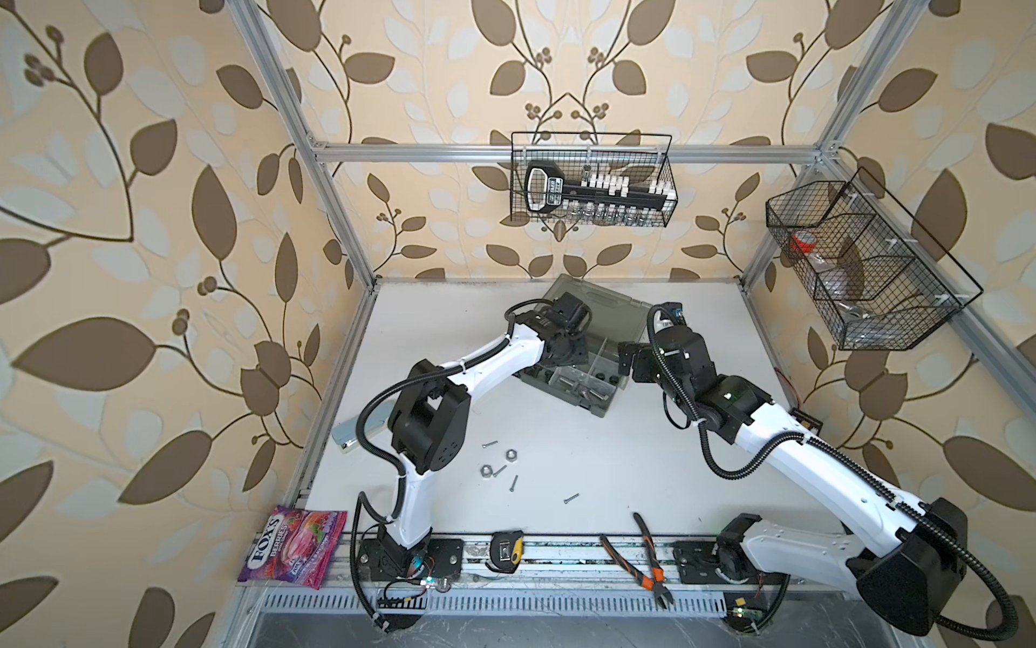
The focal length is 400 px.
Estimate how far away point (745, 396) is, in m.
0.537
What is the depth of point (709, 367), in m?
0.578
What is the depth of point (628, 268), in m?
1.225
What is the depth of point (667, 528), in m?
0.792
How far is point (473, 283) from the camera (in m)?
1.229
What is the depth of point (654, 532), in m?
0.784
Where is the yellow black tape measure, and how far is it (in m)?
(509, 545), 0.744 m
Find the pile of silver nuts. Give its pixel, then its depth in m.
(511, 454), 0.886 m
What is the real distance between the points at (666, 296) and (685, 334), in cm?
63.8
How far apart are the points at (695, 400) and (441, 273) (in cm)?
90.0
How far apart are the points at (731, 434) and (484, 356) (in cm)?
34.9
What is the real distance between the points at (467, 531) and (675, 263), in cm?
92.3
